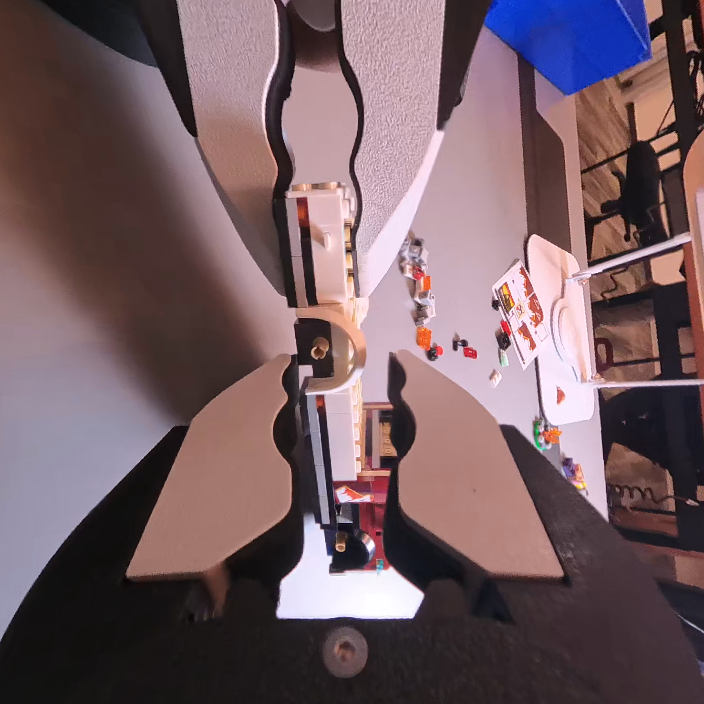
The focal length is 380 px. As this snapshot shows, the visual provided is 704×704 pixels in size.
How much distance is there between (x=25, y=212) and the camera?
15.6 cm

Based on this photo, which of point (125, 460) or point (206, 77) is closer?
point (206, 77)

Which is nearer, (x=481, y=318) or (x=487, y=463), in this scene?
(x=487, y=463)

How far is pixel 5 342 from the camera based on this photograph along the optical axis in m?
0.144

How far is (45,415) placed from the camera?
0.483 feet

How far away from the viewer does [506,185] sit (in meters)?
0.452

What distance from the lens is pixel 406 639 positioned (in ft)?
0.157

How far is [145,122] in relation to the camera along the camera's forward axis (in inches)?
7.63

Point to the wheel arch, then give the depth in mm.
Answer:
(340, 349), 130 mm

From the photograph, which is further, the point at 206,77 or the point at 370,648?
the point at 206,77

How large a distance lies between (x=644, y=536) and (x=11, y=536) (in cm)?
211.0

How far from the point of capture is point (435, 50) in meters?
0.108

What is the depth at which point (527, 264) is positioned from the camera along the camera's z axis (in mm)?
462

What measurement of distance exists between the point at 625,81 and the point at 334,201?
568.6cm

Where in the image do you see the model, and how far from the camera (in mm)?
[324, 281], 123 mm

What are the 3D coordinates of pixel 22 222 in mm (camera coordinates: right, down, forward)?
(-130, -50, 155)

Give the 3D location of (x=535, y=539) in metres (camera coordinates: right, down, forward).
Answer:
(0.032, 0.033, 0.066)

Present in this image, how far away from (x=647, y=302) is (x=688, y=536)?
0.956 metres

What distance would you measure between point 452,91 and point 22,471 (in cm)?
19.2
